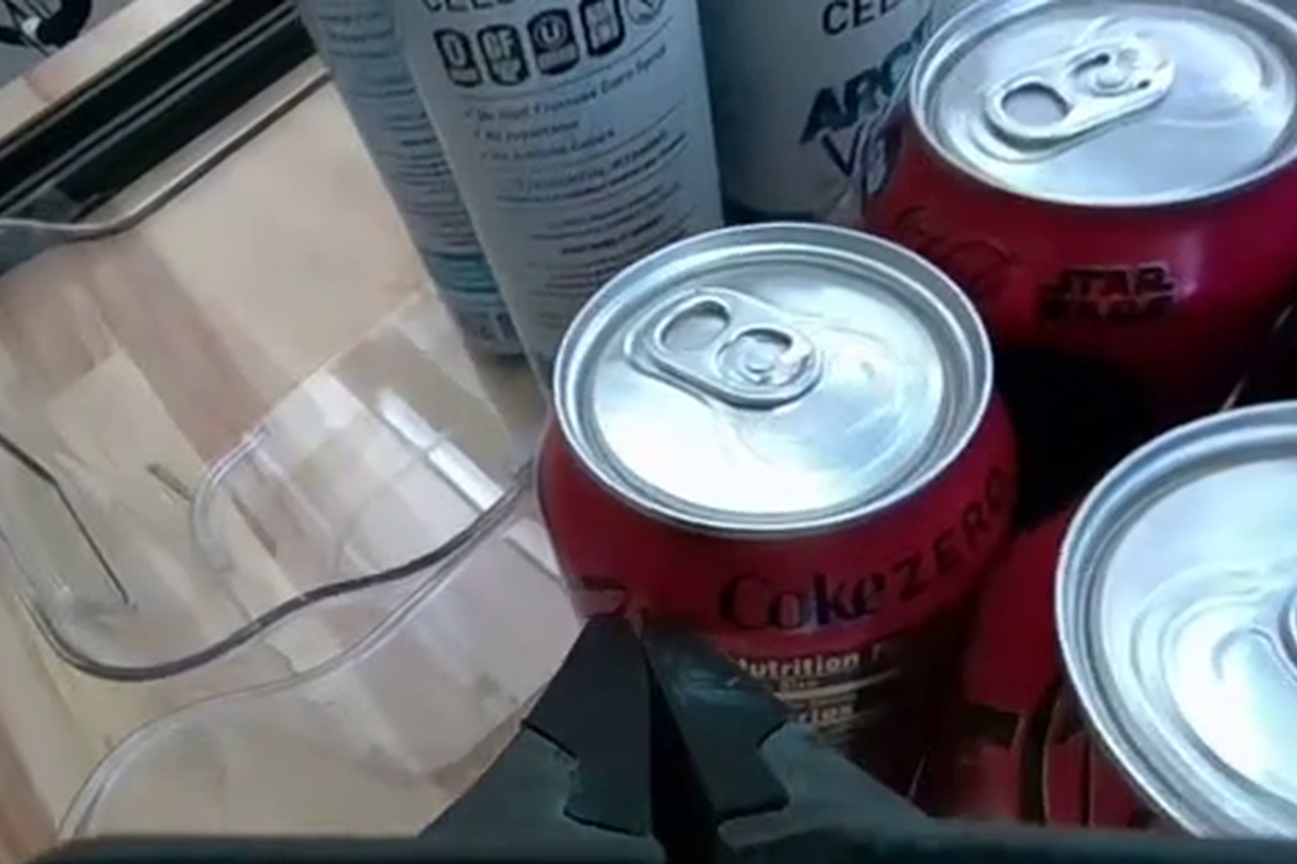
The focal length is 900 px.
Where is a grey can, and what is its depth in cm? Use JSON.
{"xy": [564, 95], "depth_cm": 15.9}
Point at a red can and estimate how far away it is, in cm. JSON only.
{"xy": [1105, 155], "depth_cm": 12.2}
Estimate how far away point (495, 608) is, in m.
0.26
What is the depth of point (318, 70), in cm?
44.7
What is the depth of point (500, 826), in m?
0.06
